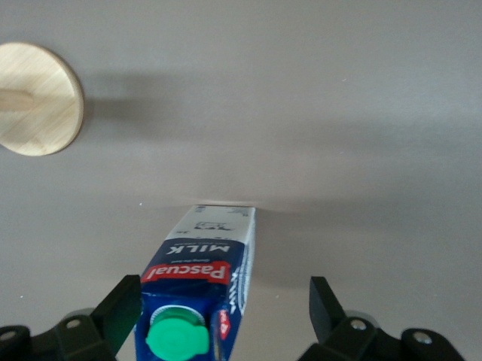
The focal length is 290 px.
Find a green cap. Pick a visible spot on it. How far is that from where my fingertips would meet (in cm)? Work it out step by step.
Where the fingertips would meet: at (225, 293), depth ≈ 16.4 cm
Green cap: at (178, 338), depth ≈ 16.3 cm
Forward = object depth − fingertip depth = 16.3 − 16.4 = -0.1 cm
Right of the fingertips ≈ -2.6 cm
Down from the fingertips ≈ 2.5 cm
Total distance = √(forward² + right² + down²) = √((-0.1)² + (-2.6)² + 2.5²) = 3.6 cm
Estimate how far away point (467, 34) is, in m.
0.295
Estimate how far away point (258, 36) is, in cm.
30.6
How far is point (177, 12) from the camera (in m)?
0.305
